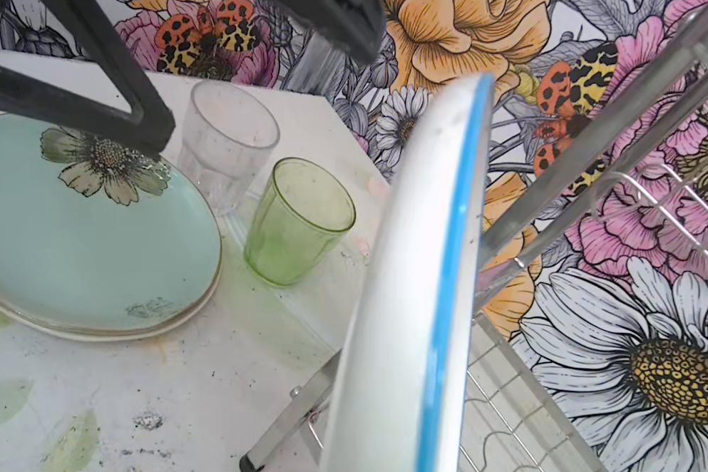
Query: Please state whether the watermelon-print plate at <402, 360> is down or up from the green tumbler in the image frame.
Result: Down
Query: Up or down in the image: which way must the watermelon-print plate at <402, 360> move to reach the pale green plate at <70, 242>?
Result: Up
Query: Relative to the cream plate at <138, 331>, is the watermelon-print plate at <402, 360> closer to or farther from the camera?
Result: Closer
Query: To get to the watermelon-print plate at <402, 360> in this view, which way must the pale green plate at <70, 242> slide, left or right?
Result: Right
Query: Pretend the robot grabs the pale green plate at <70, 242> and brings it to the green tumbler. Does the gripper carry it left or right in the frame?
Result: Right
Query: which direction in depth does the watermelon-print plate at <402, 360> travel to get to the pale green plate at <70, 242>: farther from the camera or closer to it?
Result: Farther
